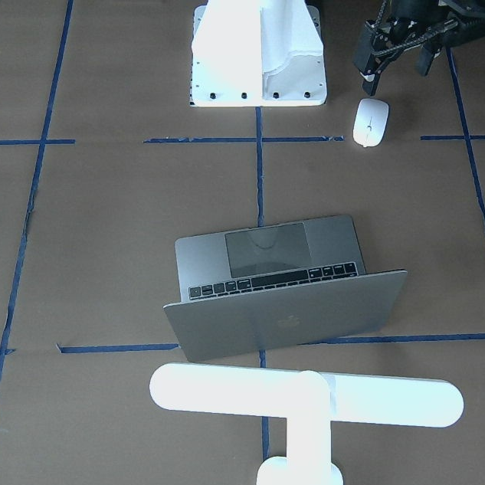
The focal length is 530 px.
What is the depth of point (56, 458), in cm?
75.3
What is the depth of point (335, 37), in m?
1.11
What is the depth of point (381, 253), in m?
0.91
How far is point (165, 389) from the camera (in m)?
0.46
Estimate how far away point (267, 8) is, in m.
0.91
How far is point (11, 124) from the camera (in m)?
0.98
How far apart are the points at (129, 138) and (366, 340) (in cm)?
57.2
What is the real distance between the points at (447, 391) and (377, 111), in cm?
68.7
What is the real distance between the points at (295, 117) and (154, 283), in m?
0.42
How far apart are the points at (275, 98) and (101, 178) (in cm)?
35.9
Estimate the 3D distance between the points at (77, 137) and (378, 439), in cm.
75.1
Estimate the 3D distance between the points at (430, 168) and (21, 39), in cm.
85.8
